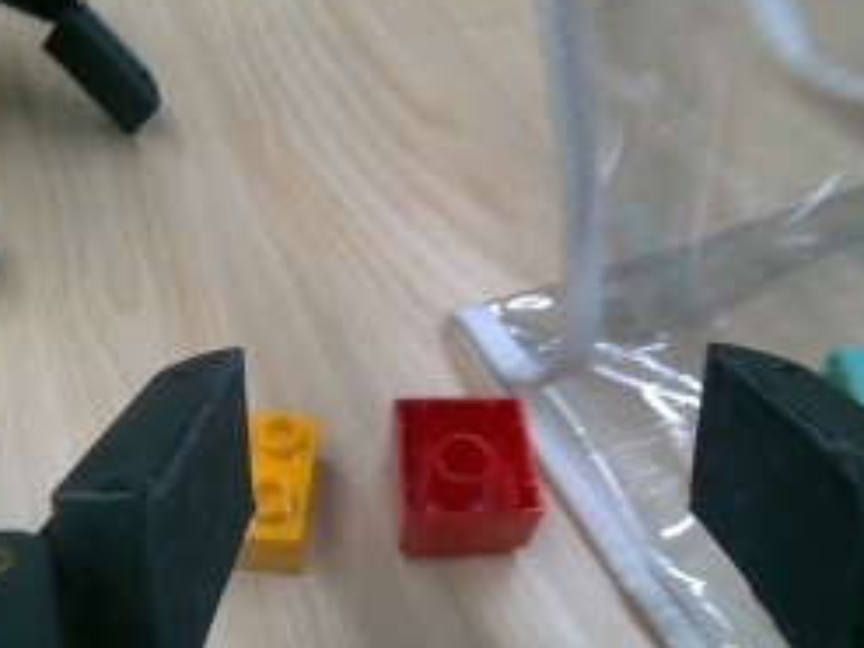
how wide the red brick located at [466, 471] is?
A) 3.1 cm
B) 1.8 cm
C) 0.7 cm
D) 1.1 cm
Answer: A)
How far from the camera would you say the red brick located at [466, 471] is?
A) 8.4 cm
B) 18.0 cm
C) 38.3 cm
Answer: B)
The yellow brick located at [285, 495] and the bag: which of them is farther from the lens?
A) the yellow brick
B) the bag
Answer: B)
